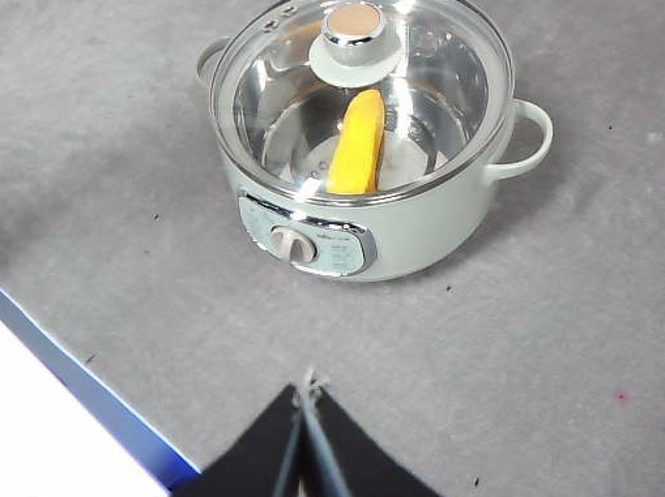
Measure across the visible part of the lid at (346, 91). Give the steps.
Real size ≈ 23.7 cm
Edges: (210, 91), (511, 91)
Apparent size = 511 − 210 = 301 px
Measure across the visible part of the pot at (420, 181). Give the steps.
Real size ≈ 24.0 cm
Edges: (236, 201), (506, 47)
Apparent size = √((506 − 236)² + (201 − 47)²) = 311 px
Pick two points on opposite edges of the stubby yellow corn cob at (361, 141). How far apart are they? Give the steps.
Real size ≈ 3.6 cm
Edges: (339, 139), (381, 144)
Apparent size = √((381 − 339)² + (144 − 139)²) = 42 px
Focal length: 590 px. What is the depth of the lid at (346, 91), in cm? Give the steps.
Depth = focal length × real size / apparent size = 590 × 23.7 / 301 = 46.5 cm
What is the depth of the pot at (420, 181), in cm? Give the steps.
Depth = focal length × real size / apparent size = 590 × 24.0 / 311 = 45.5 cm
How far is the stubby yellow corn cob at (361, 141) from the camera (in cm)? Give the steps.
Depth = focal length × real size / apparent size = 590 × 3.6 / 42 = 50.6 cm
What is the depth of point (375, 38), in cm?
41.2
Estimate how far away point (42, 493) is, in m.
0.487
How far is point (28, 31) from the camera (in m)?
0.755
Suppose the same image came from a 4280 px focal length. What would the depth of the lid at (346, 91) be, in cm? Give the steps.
Depth = focal length × real size / apparent size = 4280 × 23.7 / 301 = 337.0 cm
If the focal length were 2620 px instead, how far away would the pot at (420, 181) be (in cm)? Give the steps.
Depth = focal length × real size / apparent size = 2620 × 24.0 / 311 = 202.2 cm
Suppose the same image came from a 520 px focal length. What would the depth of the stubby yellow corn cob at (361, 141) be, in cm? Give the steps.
Depth = focal length × real size / apparent size = 520 × 3.6 / 42 = 44.6 cm
